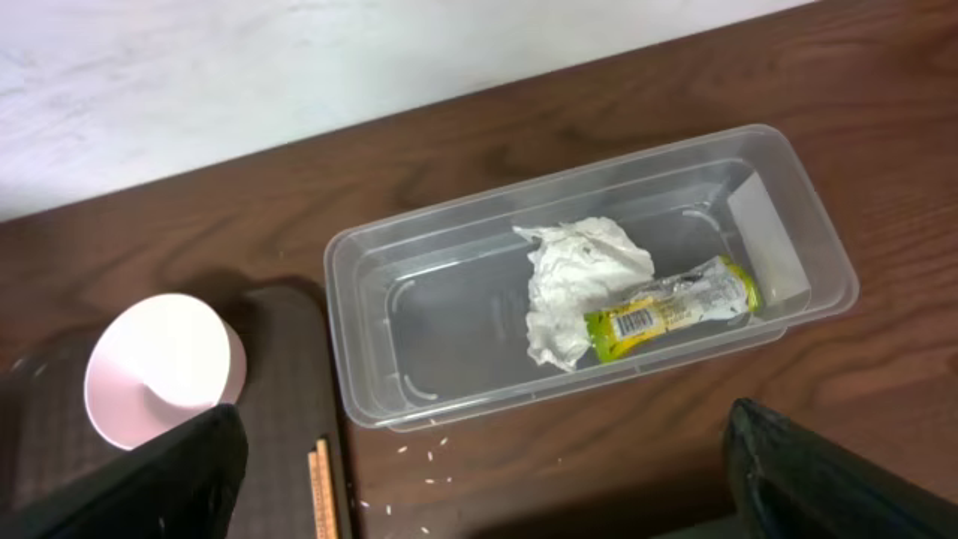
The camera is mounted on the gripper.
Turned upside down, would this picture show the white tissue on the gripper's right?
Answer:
no
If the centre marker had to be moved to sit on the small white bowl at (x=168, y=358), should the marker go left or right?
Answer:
left
